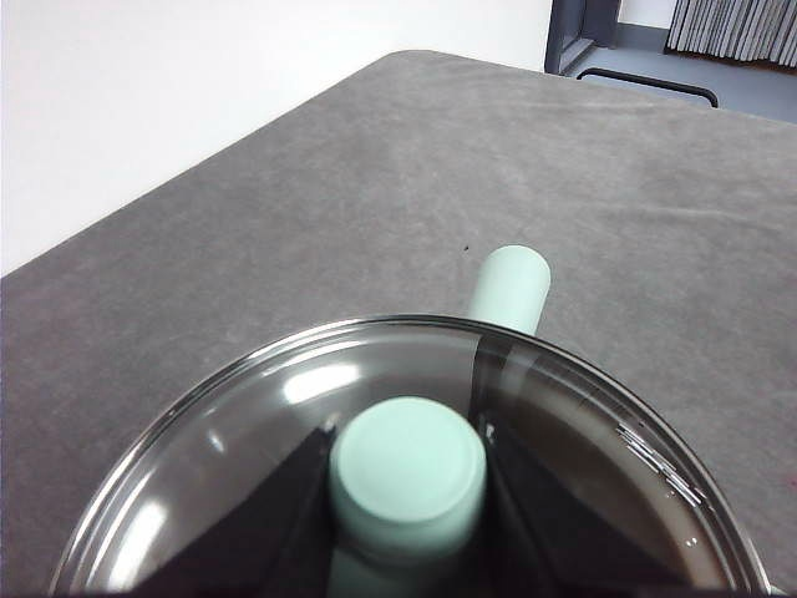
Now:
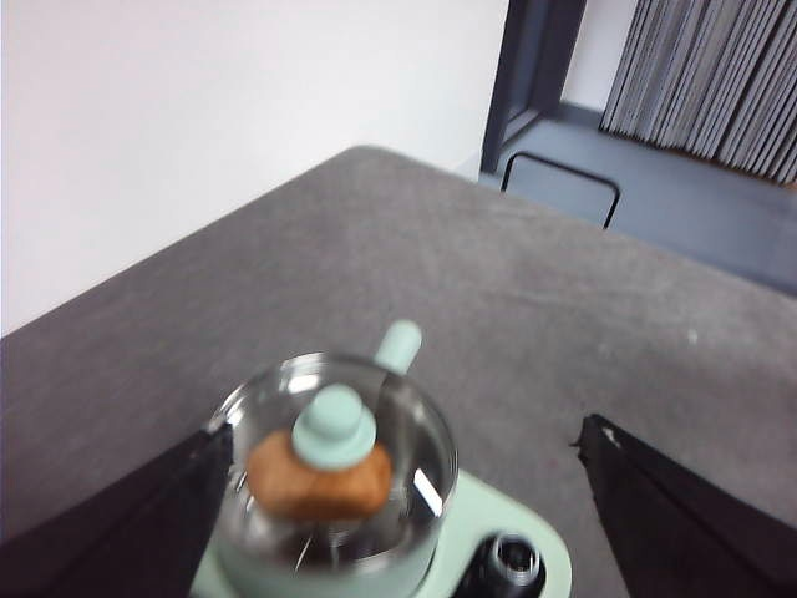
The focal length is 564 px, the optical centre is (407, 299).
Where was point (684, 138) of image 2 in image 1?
[767, 48]
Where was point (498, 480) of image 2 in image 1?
hidden
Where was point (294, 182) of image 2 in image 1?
[316, 100]
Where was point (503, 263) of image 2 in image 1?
[623, 172]
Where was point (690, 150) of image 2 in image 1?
[776, 60]
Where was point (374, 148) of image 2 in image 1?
[418, 52]
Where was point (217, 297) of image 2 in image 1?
[214, 253]
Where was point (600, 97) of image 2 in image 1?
[662, 16]
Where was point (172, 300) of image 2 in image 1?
[150, 263]
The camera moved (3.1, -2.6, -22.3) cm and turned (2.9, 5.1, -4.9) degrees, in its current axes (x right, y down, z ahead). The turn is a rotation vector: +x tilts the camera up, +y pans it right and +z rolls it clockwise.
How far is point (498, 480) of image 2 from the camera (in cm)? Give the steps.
Match in image 1: hidden, so can't triangulate
Depth by eye ≈ 51.7 cm
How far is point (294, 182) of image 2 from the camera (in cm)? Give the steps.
Match in image 1: (316, 100)
Lens distortion: small
With the camera's turn undone = (316, 100) rotated by (-2.9, -5.1, 4.9) degrees = (282, 119)
Parallax in y = 119 - 182 = -63 px
Pixels from centre = 119 - 299 = -180 px
Depth = (focal length * move down - pixels from centre * move ahead) / parallax = (564 * (-2.6) - (-180) * (-22.3)) / (-63) = (-1466.4 - 4014) / (-63) = -5480.4 / (-63) = 87.0 cm
